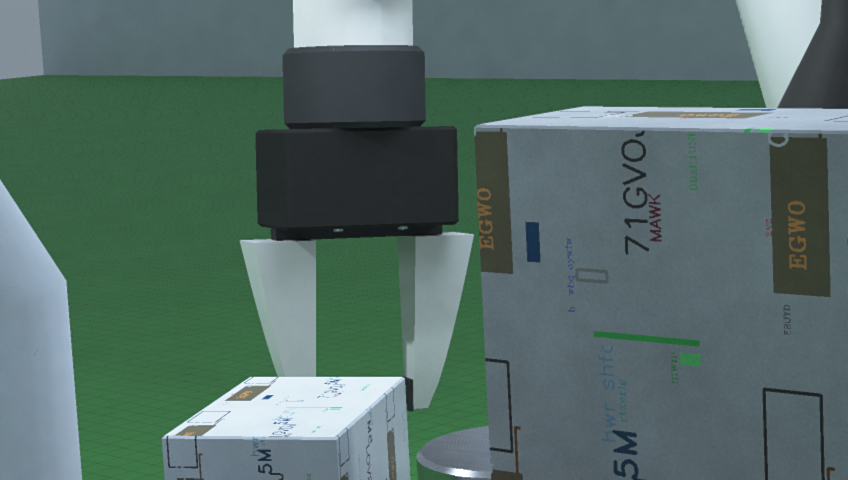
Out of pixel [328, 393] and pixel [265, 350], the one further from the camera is pixel [265, 350].
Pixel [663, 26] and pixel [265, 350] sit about 2893 mm from each other.
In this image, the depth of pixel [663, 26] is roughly 4393 mm.
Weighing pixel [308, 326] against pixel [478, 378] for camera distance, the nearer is pixel [308, 326].
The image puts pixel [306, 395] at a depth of 709 mm.
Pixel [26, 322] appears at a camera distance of 525 mm.
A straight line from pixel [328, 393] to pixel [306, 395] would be 8 mm long.
